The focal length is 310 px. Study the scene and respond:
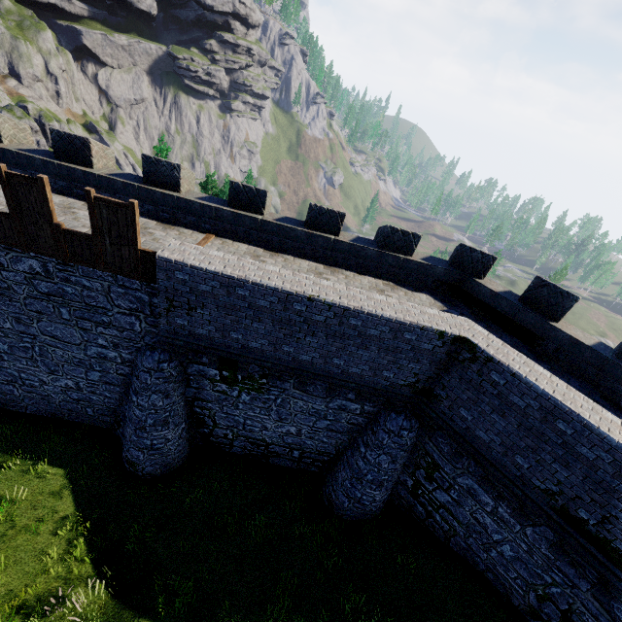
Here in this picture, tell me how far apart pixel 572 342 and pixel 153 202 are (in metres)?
14.6

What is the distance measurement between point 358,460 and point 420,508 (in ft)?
9.75

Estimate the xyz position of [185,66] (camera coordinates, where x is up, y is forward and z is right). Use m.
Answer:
(55.41, 70.50, -28.53)

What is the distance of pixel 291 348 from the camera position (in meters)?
8.91

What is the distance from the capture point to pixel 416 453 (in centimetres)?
1085

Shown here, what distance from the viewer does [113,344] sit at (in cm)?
1015

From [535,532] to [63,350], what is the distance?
15307 mm

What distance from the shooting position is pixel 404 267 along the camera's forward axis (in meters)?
11.7

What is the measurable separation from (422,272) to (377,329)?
472 cm

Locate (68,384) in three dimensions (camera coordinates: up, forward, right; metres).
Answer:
(-2.72, 11.53, -8.99)

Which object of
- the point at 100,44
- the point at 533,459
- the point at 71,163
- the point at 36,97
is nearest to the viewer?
the point at 533,459

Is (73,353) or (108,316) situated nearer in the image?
(108,316)

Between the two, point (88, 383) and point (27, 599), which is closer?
point (27, 599)

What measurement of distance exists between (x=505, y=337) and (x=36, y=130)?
58.5 metres

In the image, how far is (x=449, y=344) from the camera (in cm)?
831

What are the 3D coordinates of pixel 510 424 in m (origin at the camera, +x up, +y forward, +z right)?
(-2.83, 7.78, 5.00)

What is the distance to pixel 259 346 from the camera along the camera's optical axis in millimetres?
8984

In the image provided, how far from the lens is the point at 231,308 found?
8.30 m

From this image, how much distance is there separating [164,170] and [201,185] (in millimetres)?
38183

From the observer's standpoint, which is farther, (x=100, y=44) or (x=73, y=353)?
(x=100, y=44)

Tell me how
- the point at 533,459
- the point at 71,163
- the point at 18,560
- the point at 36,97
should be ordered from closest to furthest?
1. the point at 533,459
2. the point at 18,560
3. the point at 71,163
4. the point at 36,97

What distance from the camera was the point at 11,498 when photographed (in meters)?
9.70

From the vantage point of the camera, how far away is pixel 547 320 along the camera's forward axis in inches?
401
